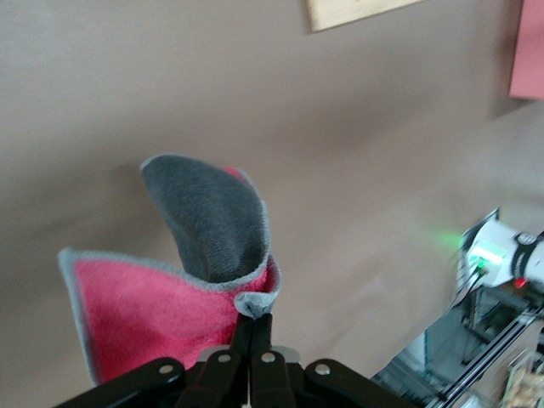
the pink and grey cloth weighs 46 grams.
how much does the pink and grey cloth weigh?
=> it weighs 46 grams.
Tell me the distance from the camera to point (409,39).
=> around 0.604 metres
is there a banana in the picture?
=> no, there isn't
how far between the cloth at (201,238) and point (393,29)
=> around 0.566 metres
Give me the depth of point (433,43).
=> around 0.641 metres
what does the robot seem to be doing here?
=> it seems to be holding up a cloth with its gripper, maybe to move or fold it.
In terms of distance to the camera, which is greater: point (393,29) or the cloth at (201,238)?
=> point (393,29)
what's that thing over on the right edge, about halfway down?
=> it's part of a white robot arm with a glowing green light and a red light on it.
